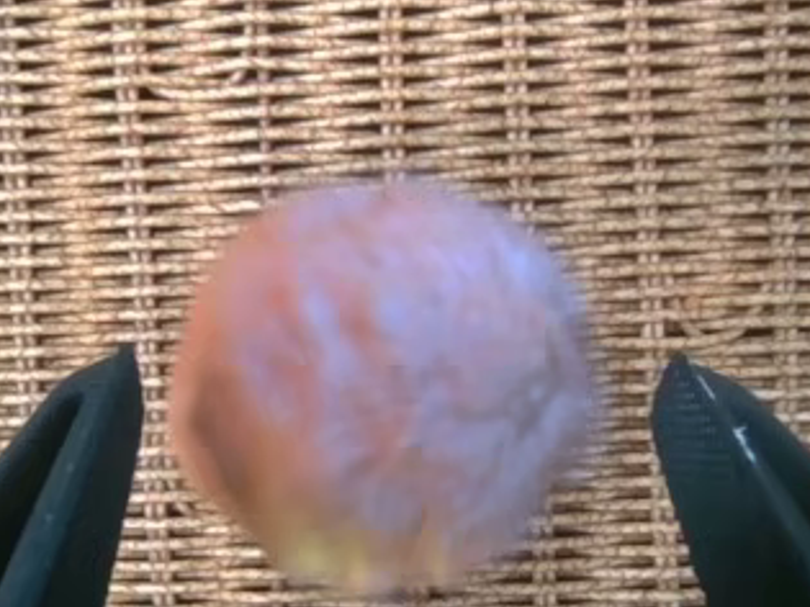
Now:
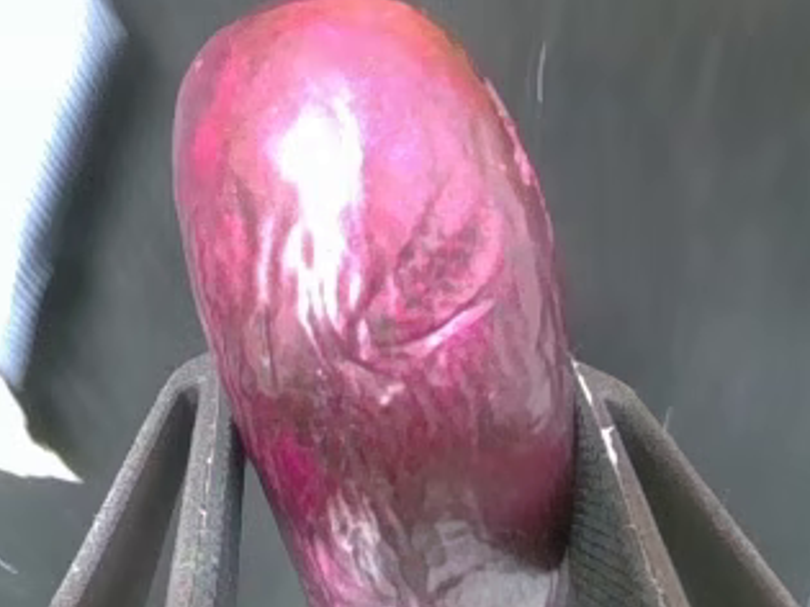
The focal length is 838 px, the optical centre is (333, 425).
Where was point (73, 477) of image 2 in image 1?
out of view
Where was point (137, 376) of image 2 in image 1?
out of view
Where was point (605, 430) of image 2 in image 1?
on the gripper
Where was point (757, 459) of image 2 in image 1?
out of view
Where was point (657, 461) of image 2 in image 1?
on the gripper
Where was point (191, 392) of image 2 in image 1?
on the gripper
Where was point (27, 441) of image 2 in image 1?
out of view
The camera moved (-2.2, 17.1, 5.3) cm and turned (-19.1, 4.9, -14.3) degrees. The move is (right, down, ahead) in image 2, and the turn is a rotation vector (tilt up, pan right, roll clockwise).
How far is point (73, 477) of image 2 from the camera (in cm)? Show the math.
Match in image 1: out of view, so can't triangulate
Depth by eye ~ 21.5 cm
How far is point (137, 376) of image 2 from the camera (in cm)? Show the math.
Match in image 1: out of view, so can't triangulate
Depth by eye ~ 20.8 cm
